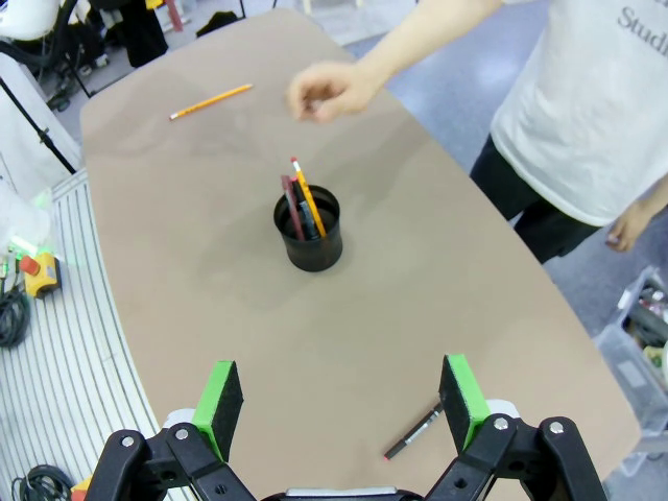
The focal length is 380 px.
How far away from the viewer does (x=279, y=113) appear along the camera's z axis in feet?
2.185

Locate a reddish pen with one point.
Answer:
(292, 210)

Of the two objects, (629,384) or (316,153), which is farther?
(629,384)

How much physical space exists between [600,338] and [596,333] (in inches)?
6.23

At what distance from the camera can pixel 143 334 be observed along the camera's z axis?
0.513m

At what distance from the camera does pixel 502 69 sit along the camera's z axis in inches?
79.42

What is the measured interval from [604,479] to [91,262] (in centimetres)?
103.7

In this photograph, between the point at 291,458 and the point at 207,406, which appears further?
the point at 291,458

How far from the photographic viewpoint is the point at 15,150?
4.503 feet

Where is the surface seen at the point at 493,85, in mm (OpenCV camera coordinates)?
(954, -1047, 1957)

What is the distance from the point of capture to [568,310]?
0.487 m

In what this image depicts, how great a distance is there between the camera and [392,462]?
429 millimetres

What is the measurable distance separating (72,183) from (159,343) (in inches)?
24.89

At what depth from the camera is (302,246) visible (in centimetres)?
46.7

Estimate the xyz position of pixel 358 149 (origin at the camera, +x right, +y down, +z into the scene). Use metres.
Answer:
(0.042, -0.186, 0.620)

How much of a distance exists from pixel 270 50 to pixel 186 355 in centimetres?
65.8

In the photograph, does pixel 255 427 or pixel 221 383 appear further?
pixel 255 427

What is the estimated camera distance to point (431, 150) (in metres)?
0.611
